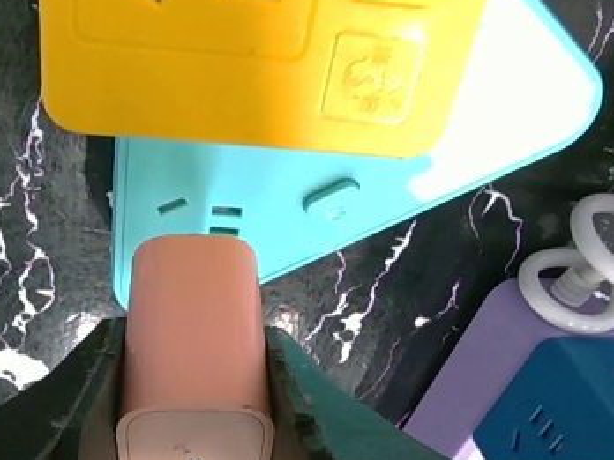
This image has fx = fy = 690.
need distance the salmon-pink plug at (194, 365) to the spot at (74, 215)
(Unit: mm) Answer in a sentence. Measured point to point, the salmon-pink plug at (194, 365) and the spot at (74, 215) are 102 millimetres apart.
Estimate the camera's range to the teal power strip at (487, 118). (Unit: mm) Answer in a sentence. The camera is separated from the teal power strip at (487, 118) by 174 millimetres.
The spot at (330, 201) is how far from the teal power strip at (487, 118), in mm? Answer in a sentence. From the teal power strip at (487, 118) to the spot at (330, 201) it is 42 millimetres.
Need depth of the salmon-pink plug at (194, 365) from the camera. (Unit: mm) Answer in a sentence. The salmon-pink plug at (194, 365) lies at roughly 117 millimetres from the camera.
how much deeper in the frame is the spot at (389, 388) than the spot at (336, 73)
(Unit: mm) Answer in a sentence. Measured from the camera, the spot at (389, 388) sits behind the spot at (336, 73) by 210 millimetres.
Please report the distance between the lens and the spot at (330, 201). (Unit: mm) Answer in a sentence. The range from the camera to the spot at (330, 201) is 176 millimetres.
